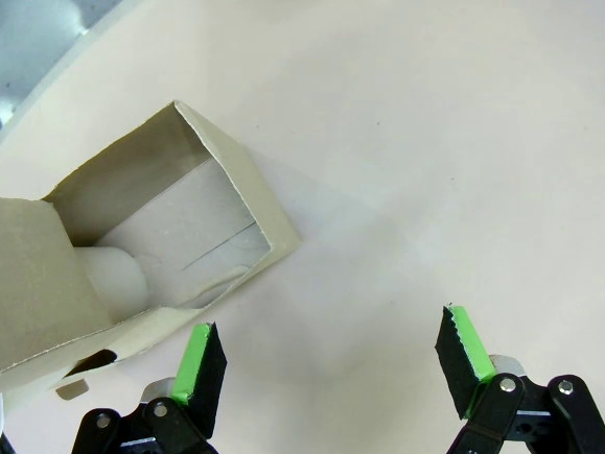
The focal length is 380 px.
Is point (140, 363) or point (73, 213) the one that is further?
point (140, 363)

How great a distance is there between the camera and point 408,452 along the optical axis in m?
0.22

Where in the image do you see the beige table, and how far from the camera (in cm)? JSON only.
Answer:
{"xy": [444, 132], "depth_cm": 23.0}

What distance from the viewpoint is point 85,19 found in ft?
4.41

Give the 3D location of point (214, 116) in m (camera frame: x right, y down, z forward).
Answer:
(-0.062, -0.078, 0.254)

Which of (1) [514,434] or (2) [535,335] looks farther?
(2) [535,335]

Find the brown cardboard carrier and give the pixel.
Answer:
(236,178)

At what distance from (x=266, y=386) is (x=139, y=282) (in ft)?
0.36

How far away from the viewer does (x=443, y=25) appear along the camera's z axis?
234 mm

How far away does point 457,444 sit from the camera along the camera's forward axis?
7.0 cm

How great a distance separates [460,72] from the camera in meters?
0.23

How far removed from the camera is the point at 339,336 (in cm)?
23.1

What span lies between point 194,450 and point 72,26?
75.58 inches

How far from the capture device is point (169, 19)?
0.27 m

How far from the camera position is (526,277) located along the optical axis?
0.21 meters

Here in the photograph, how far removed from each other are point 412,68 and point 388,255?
0.13 m

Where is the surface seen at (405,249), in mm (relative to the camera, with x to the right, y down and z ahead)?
(64, 14, 228)

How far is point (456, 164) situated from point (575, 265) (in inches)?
4.33

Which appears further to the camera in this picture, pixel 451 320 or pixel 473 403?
pixel 451 320
